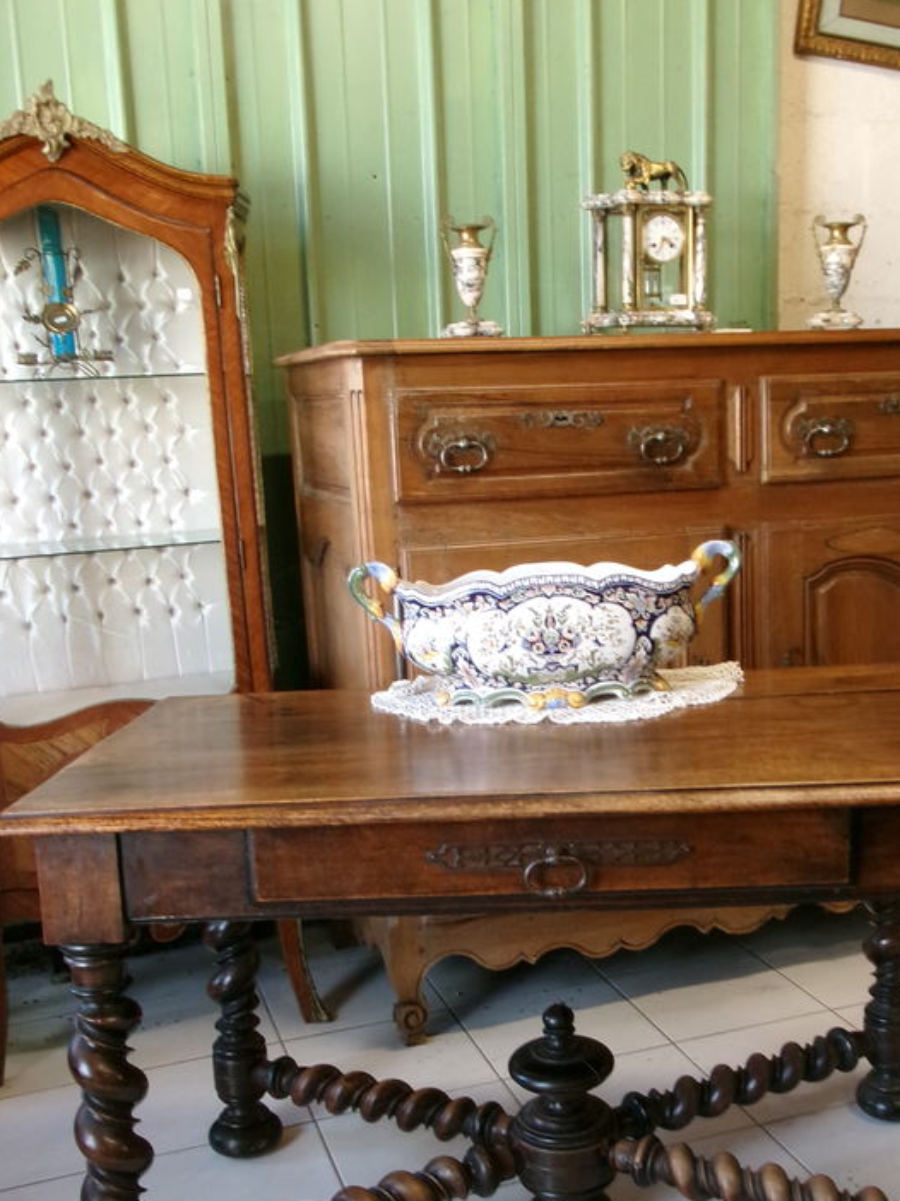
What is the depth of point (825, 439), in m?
2.618
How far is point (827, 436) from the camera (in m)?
2.618
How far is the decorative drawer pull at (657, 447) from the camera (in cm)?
253.3
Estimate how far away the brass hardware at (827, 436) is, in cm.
263.4
